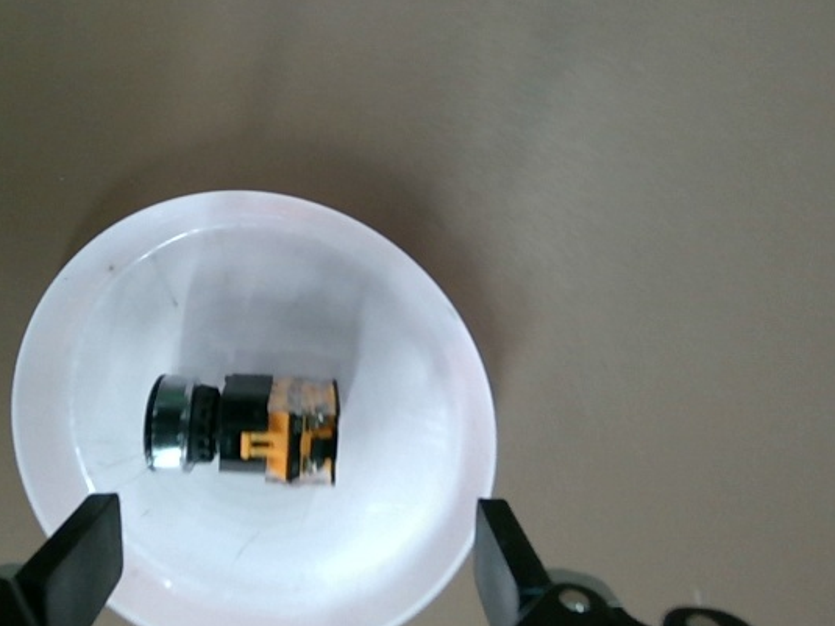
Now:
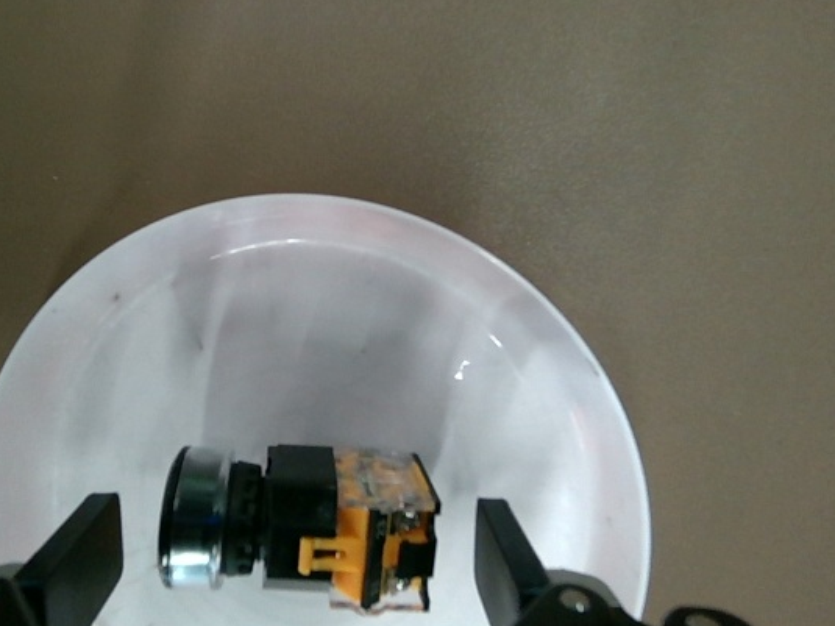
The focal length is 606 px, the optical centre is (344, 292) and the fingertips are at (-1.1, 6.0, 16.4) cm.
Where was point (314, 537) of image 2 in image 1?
[251, 433]
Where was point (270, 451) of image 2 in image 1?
[227, 379]
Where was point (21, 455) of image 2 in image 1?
[46, 384]
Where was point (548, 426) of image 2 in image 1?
[430, 358]
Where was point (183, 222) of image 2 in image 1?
[158, 211]
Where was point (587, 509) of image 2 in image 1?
[458, 415]
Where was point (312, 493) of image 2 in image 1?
[251, 404]
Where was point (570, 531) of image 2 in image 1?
[447, 432]
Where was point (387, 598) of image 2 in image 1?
[305, 475]
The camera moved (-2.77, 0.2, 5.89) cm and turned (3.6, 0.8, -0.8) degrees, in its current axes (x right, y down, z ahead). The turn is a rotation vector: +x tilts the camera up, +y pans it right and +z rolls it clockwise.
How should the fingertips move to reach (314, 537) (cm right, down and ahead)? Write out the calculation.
In image 1: (251, 433)
Lens distortion: small
Corrected for the turn = (251, 433) rotated by (-3.6, -0.8, 0.8) degrees = (238, 473)
Parallax in x = 238 - 314 = -76 px
Pixels from centre = 238 - 344 = -106 px
Depth = (focal length · move right - pixels from centre · move ahead) / parallax = (606 · (-2.77) - (-106) · 5.89) / (-76) = (-1678.62 - (-624.34)) / (-76) = -1054.28 / (-76) = 13.9 cm
Right of the camera = (x - centre x) · depth / focal length = (314 - 344) · 13.9 / 606 = -0.7 cm
Down from the camera = (y - centre y) · depth / focal length = (537 - 292) · 13.9 / 606 = 5.6 cm
Offset = (right, down, depth) - fingertips = (-0.7, 5.6, 13.9) - (-1.1, 6.0, 16.4) = (0.4, -0.4, -2.5) cm
Between the fingers? yes
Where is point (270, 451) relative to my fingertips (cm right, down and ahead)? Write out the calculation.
In image 1: (227, 379)
Lens distortion: small
Corrected for the turn = (227, 379) rotated by (-3.6, -0.8, 0.8) degrees = (215, 417)
Parallax in x = 215 - 270 = -55 px
Pixels from centre = 215 - 344 = -129 px
Depth = (focal length · move right - pixels from centre · move ahead) / parallax = (606 · (-2.77) - (-129) · 5.89) / (-55) = (-1678.62 - (-759.81)) / (-55) = -918.81 / (-55) = 16.7 cm
Right of the camera = (x - centre x) · depth / focal length = (270 - 344) · 16.7 / 606 = -2.0 cm
Down from the camera = (y - centre y) · depth / focal length = (451 - 292) · 16.7 / 606 = 4.4 cm
Offset = (right, down, depth) - fingertips = (-2.0, 4.4, 16.7) - (-1.1, 6.0, 16.4) = (-0.9, -1.6, 0.3) cm
Between the fingers? maybe
